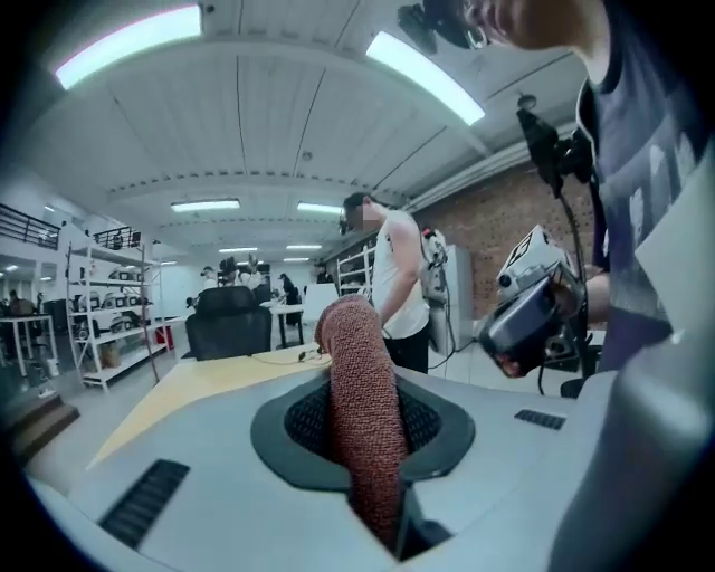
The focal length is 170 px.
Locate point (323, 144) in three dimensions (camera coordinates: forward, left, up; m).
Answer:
(1.803, 0.436, 1.805)

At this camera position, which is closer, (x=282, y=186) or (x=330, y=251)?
(x=282, y=186)

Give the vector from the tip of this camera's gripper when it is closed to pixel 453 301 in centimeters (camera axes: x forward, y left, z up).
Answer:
(210.8, -136.1, -19.6)

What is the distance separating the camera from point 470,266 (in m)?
2.44

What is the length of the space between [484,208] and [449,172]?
0.89 meters

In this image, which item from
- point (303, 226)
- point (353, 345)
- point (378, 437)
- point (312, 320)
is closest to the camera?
point (378, 437)

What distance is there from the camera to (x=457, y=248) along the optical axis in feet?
7.23

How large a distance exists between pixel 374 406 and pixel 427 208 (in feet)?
12.24

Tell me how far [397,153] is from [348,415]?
2.84m

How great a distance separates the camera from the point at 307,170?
2.30m

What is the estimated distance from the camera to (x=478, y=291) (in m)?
2.40

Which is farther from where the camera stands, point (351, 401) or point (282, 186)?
point (282, 186)

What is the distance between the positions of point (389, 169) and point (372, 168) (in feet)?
0.93

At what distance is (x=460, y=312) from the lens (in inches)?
86.56

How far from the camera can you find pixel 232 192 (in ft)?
7.03

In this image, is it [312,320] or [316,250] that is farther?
[316,250]

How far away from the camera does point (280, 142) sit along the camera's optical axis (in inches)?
64.18

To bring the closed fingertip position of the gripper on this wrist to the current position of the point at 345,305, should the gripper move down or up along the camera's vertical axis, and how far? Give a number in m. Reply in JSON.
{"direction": "up", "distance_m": 0.040}

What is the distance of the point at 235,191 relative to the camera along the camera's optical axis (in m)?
2.13

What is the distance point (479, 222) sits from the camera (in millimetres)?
2279

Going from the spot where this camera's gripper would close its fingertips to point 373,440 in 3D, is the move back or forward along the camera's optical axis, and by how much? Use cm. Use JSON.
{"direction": "back", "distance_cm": 5.1}

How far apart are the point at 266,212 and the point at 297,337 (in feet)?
9.93

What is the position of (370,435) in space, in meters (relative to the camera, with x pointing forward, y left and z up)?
(0.061, -0.006, -0.069)

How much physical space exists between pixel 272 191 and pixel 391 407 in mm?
3114

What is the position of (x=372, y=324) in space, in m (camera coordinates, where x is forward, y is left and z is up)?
(0.098, -0.009, -0.024)

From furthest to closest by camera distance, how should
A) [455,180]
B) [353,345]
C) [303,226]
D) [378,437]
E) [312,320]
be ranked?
[303,226]
[455,180]
[312,320]
[353,345]
[378,437]

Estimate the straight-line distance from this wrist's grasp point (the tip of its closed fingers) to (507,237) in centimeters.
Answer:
292.6
